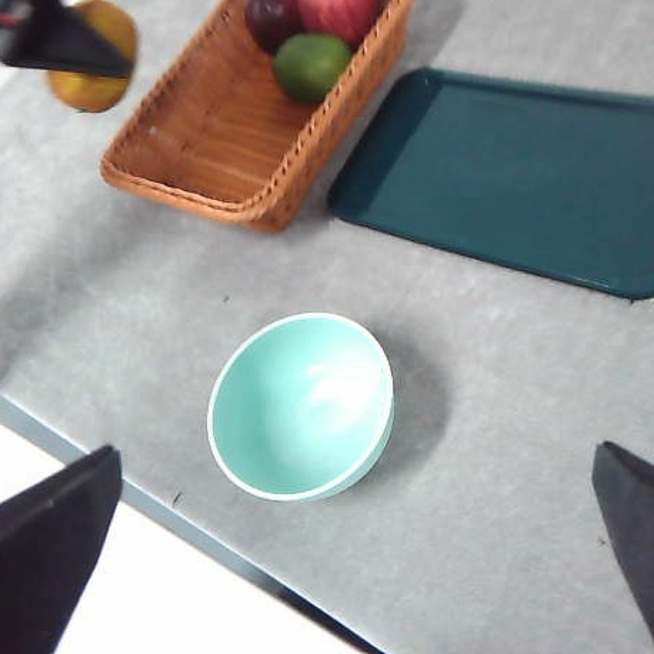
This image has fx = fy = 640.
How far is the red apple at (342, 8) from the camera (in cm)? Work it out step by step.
Real size ≈ 6.7 cm
Opposite edges: (300, 8), (379, 8)
Apparent size = 379 - 300 = 79 px
Distance = focal length * real size / apparent size = 640 * 6.7 / 79 = 54.3 cm
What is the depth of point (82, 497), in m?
0.107
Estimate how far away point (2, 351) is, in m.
0.565
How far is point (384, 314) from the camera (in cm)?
46.3
